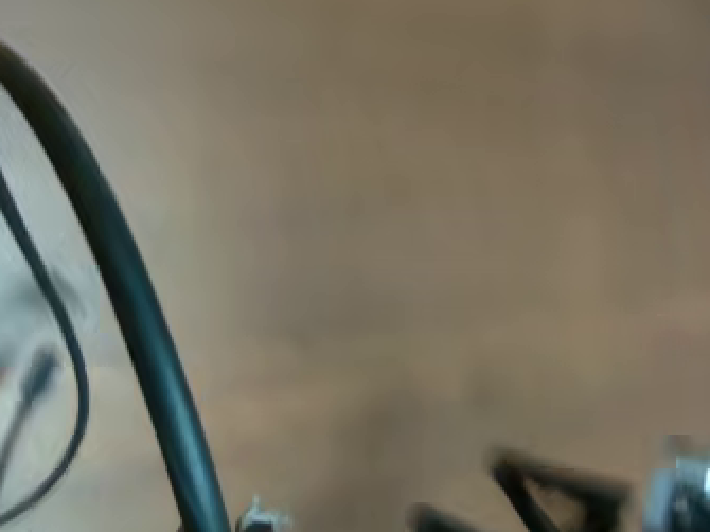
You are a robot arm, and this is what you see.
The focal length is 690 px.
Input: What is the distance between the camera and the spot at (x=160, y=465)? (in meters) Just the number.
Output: 0.434
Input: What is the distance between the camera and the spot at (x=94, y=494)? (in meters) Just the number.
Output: 0.402
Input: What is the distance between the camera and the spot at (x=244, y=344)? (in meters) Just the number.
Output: 0.484
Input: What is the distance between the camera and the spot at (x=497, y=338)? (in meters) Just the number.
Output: 0.662
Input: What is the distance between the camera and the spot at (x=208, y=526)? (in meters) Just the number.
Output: 0.077
